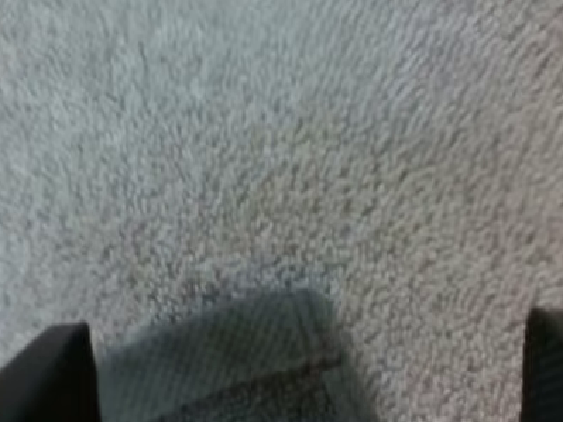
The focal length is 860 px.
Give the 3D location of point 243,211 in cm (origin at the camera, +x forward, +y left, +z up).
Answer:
(19.4, 0.9, 0.0)

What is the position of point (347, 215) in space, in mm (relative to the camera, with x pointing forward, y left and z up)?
(193, -15, -1)

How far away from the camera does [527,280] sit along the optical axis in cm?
19.1

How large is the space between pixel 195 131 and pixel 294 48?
0.097 feet

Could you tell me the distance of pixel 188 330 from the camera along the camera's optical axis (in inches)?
7.56

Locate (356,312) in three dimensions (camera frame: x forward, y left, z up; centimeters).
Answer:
(19.2, -1.7, -2.3)

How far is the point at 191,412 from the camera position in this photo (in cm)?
18.8

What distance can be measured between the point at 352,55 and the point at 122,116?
5.5 centimetres

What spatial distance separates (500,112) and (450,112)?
11 millimetres

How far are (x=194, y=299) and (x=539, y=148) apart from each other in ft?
0.275

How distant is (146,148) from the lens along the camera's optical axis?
0.196m

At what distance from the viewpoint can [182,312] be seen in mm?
193

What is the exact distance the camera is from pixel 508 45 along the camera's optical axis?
0.194 m

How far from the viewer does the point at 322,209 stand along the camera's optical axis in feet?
0.635

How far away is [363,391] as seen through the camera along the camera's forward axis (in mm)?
191

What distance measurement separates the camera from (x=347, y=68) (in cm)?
19.5

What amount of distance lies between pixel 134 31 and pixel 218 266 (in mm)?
58
